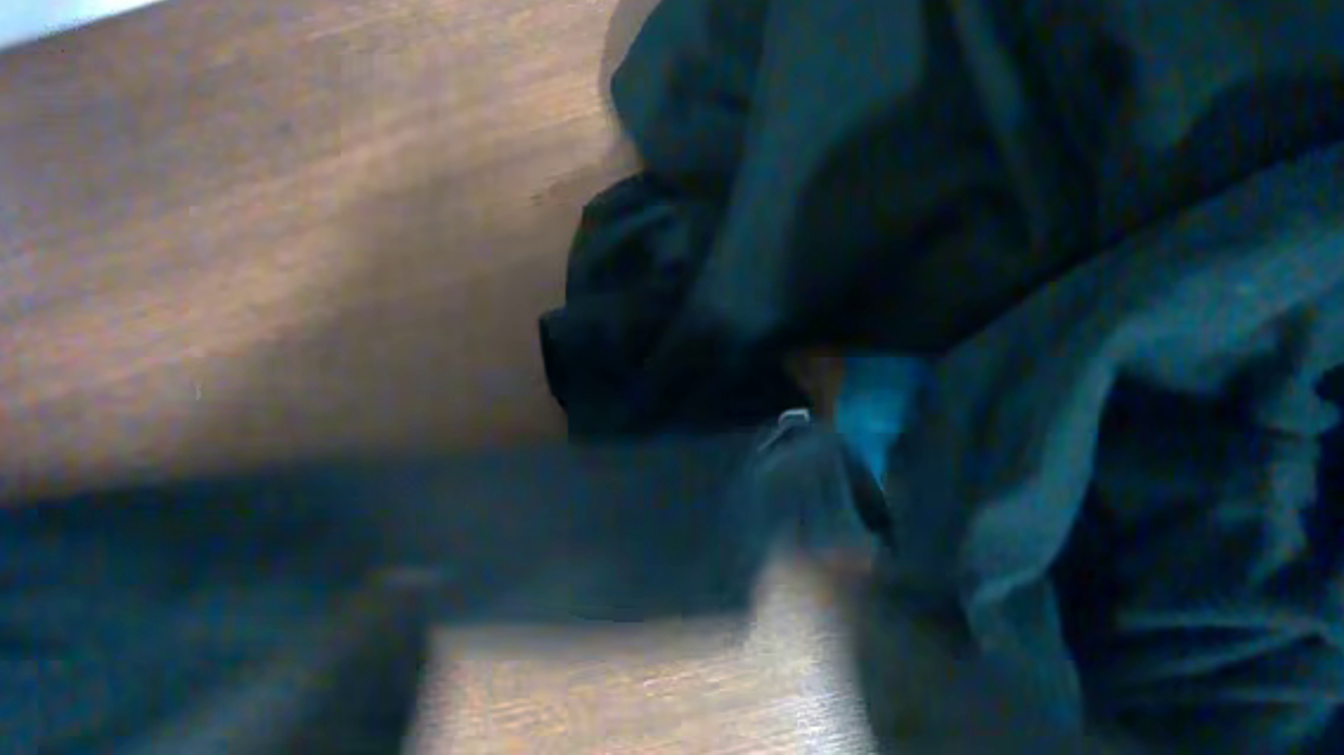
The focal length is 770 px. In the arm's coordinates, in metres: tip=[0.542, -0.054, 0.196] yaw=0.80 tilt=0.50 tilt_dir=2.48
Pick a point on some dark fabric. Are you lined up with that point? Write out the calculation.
Dark fabric: pixel (188, 616)
Going straight down, the gripper lands at: (668, 462)
Error right in the picture ≈ -0.190 m
Error up in the picture ≈ -0.067 m
Picture right, in the arm's axes = (cos(yaw), sin(yaw)) = (cos(0.80), sin(0.80)) = (0.697, 0.717)
Picture up, in the arm's axes = (-sin(yaw), cos(yaw)) = (-0.717, 0.697)
Move = error right × picture right + error up × picture up = -0.190 × (0.697, 0.717) + (-0.067) × (-0.717, 0.697) = (-0.084, -0.183) m
Goal = tip + move = (0.542, -0.054) + (-0.084, -0.183) = (0.458, -0.237) m
Distance to move = √((-0.084)² + (-0.183)²) = 0.201 m
Lined up (within 0.02 m)? 0.201 ≥ 0.02, so no
